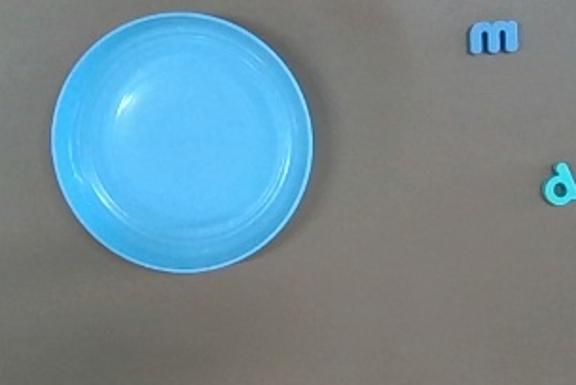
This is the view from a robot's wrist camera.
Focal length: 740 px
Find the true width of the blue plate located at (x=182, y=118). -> 196 millimeters
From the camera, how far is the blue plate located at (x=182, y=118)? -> 572 millimeters
